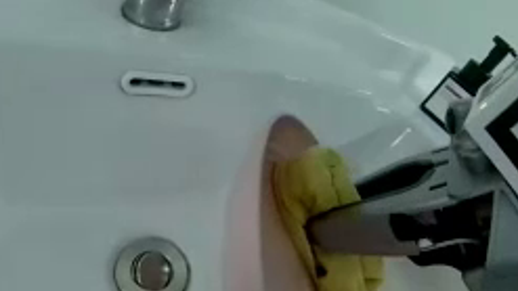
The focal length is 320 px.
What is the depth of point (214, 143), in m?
0.28
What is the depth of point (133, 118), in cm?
23.0
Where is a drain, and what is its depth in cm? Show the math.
Position in the image: (152, 271)
Opposite edges: (116, 285), (185, 261)
Size in the image = sqrt((185 - 116)^2 + (285 - 261)^2) = 73 px
Actual size ≈ 6.1 cm
Depth = focal length * actual size / size in the image = 320 * 6.1 / 73 = 26.7 cm
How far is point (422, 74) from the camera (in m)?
0.47
